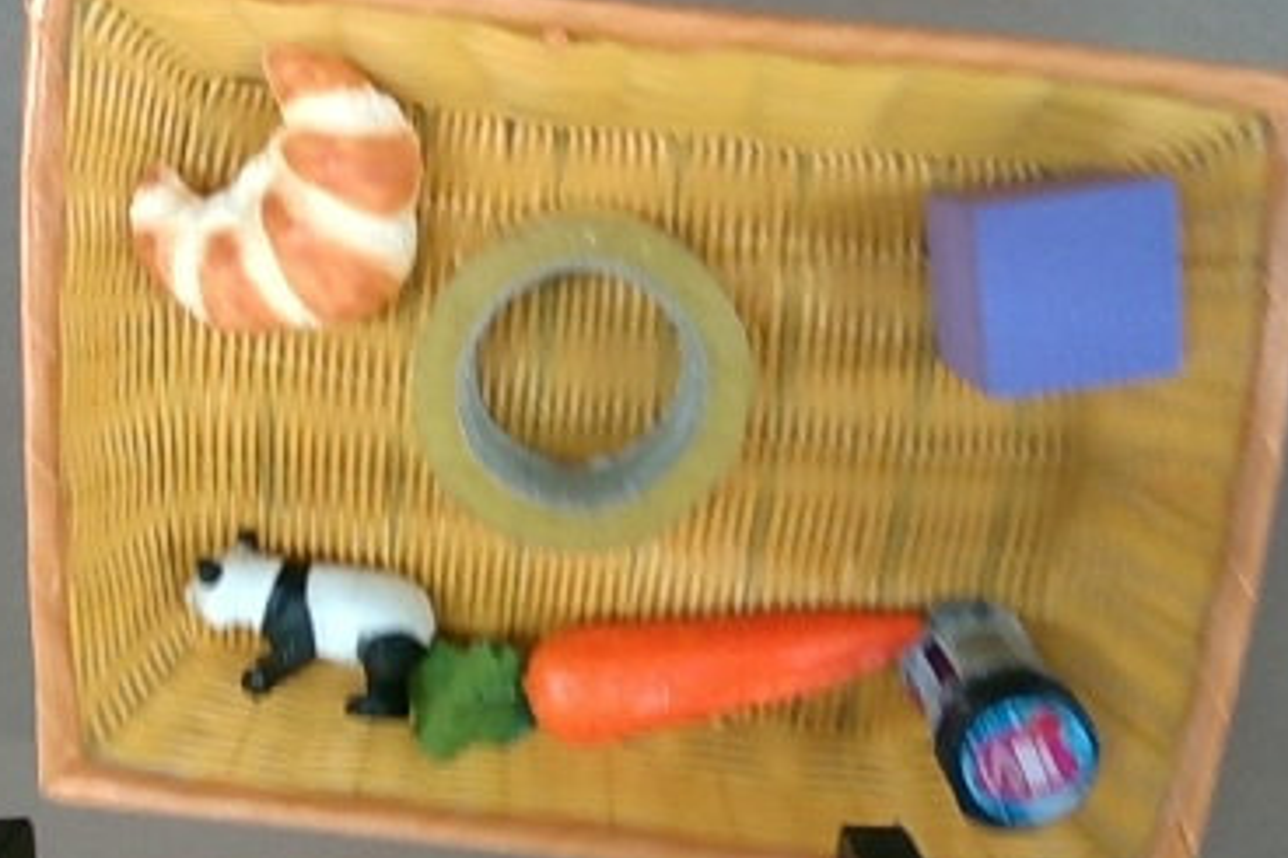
> Does a 20cm opening suffice to grasp the tape across its width?
Yes
> How much distance lies between the croissant near column 306, row 246 and the tape near column 617, row 499, point to point?
The croissant near column 306, row 246 and the tape near column 617, row 499 are 13.2cm apart.
> Distance of the basket from the lens?
In camera coordinates, the basket has a depth of 47.0cm.
> Report the depth value at the croissant.
As far as I can tell, the croissant is 43.4cm from the camera.
